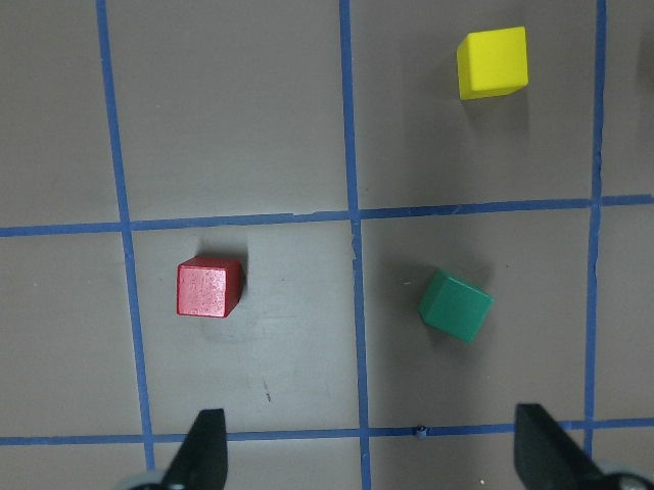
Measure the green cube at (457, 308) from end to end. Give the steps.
Real span ≈ 6.0 cm
Endpoints: (426, 292), (483, 321)
Span in the image = √((483 − 426)² + (321 − 292)²) = 64 px
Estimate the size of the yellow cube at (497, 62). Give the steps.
Real span ≈ 5.9 cm
Endpoints: (458, 67), (526, 59)
Span in the image = √((526 − 458)² + (67 − 59)²) = 68 px
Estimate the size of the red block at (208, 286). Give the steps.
Real span ≈ 6.6 cm
Endpoints: (176, 285), (241, 288)
Span in the image = √((241 − 176)² + (288 − 285)²) = 65 px
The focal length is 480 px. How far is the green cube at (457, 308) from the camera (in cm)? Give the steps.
Distance = focal length × real span ÷ span in the image = 480 × 6.0 ÷ 64 = 45.0 cm
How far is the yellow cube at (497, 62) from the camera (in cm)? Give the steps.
Distance = focal length × real span ÷ span in the image = 480 × 5.9 ÷ 68 = 41.6 cm
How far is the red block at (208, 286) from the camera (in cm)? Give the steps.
Distance = focal length × real span ÷ span in the image = 480 × 6.6 ÷ 65 = 48.7 cm
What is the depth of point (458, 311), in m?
0.451
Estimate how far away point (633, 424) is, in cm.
52.4
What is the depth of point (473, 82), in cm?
42.2
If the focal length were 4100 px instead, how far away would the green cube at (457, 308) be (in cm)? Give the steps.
Distance = focal length × real span ÷ span in the image = 4100 × 6.0 ÷ 64 = 384.4 cm
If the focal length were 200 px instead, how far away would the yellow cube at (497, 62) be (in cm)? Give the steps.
Distance = focal length × real span ÷ span in the image = 200 × 5.9 ÷ 68 = 17.4 cm
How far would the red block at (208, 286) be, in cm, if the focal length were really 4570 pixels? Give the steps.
Distance = focal length × real span ÷ span in the image = 4570 × 6.6 ÷ 65 = 464.0 cm
